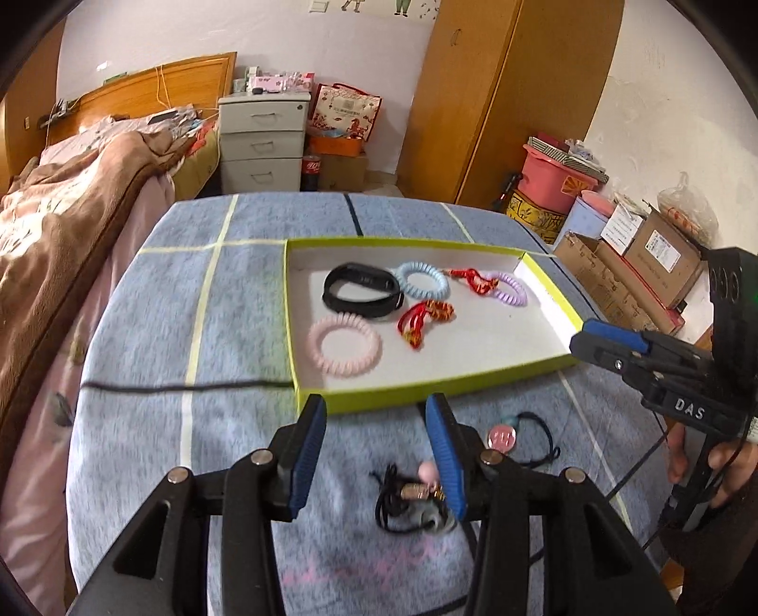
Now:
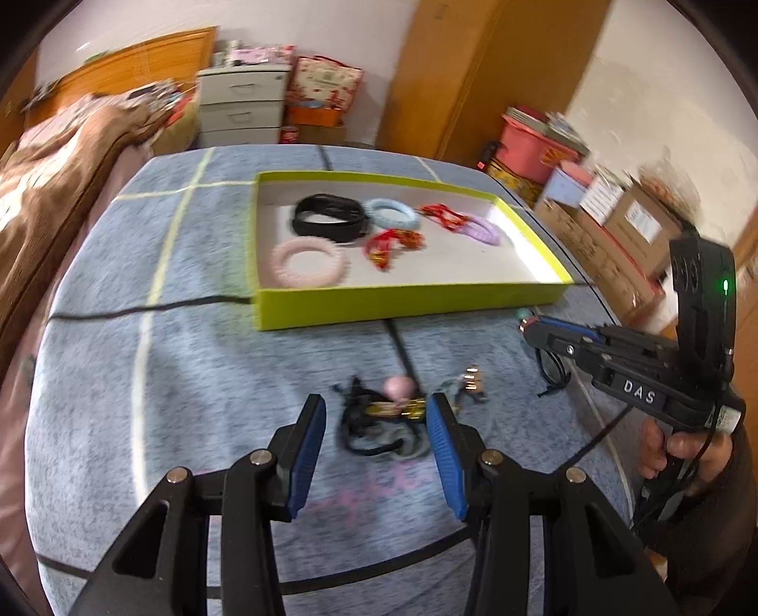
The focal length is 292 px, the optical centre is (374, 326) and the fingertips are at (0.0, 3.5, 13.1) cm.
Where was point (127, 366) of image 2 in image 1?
[172, 449]
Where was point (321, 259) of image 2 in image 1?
[356, 340]
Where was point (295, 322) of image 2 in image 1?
[333, 409]
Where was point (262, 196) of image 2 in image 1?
[292, 263]
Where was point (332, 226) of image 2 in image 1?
[365, 304]
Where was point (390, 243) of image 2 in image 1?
[421, 318]
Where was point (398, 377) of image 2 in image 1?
[429, 460]
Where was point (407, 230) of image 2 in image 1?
[437, 300]
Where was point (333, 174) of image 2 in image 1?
[362, 240]
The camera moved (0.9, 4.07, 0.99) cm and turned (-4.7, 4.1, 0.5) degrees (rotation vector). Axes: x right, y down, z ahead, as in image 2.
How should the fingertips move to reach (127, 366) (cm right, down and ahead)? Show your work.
In image 1: (172, 449)
Lens distortion: too large to triangulate
Depth ≈ 11.9 cm
Right of the camera ≈ -13.9 cm
Down from the camera ≈ 2.3 cm
From the fingertips = (right, down, depth) − fingertips = (-13.9, 2.3, 11.9) − (0.0, 3.5, 13.1) = (-13.9, -1.2, -1.2) cm
Between the fingers? no
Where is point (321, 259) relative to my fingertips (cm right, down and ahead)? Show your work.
In image 1: (356, 340)
Lens distortion: small
Without the rotation = (356, 340) rotated by (4.7, -4.1, -0.5) degrees = (335, 316)
Disparity in y = 316 − 259 = 57 px
Pixels from centre = 316 − 326 = -10 px
Depth = (focal length × move down − pixels from centre × move ahead) / disparity = (292 × 4.07 − (-10) × 0.99) / 57 = (1188.44 − (-9.9)) / 57 = 1198.34 / 57 = 21.0 cm
Right of the camera = (x − centre x) × depth / focal length = (321 − 374) × 21.0 / 292 = -3.8 cm
Down from the camera = (y − centre y) × depth / focal length = (259 − 326) × 21.0 / 292 = -4.8 cm
From the fingertips = (right, down, depth) − fingertips = (-3.8, -4.8, 21.0) − (0.0, 3.5, 13.1) = (-3.8, -8.3, 7.9) cm
Between the fingers? no
